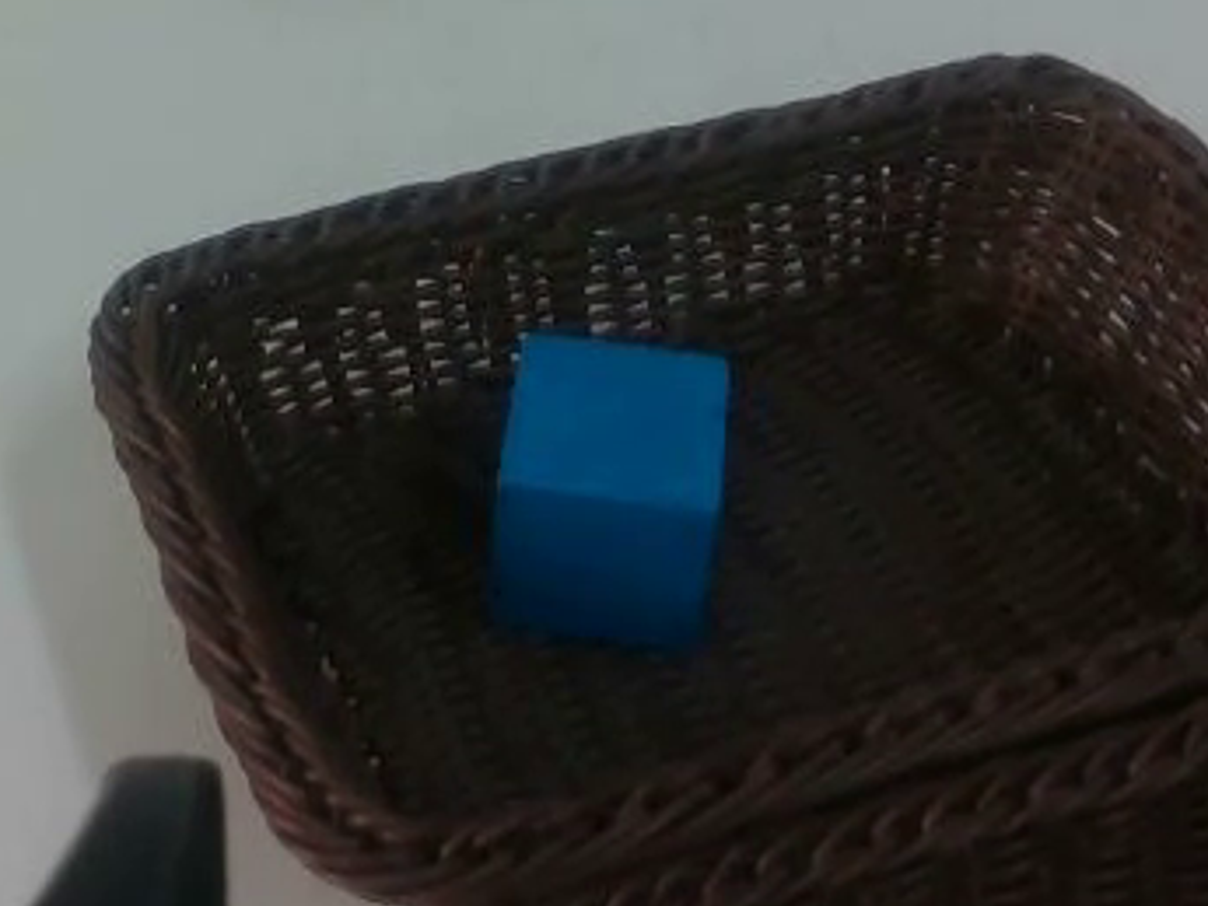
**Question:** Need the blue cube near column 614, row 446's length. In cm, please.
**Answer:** Around 6.9 centimeters, longest side.

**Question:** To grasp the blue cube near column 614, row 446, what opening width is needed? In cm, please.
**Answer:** Probably around 4.8 centimeters.

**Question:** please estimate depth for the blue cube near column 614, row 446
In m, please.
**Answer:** 0.481 meters from the camera.

